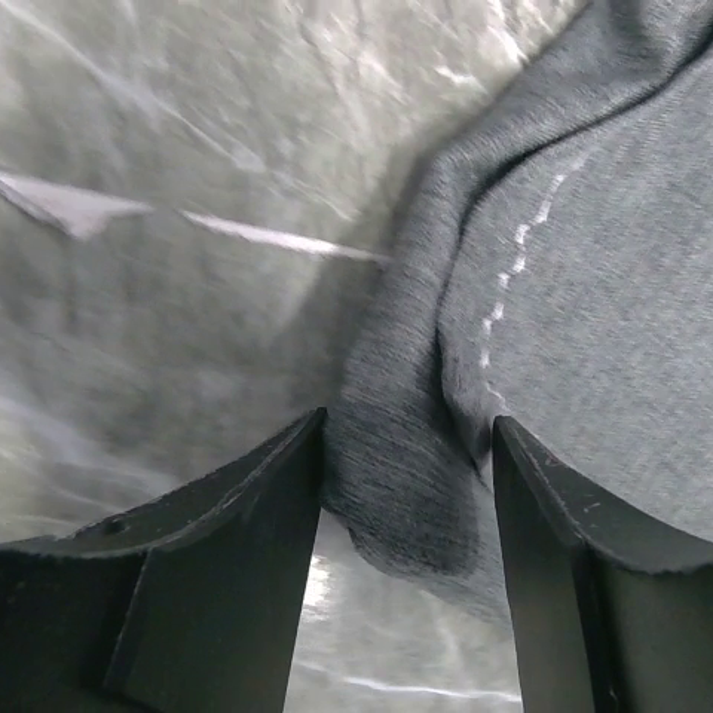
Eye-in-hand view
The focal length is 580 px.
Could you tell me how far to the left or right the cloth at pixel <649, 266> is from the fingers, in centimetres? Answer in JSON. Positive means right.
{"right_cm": 8.1}
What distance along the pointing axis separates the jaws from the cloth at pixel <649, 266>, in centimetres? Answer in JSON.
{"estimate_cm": 7.3}
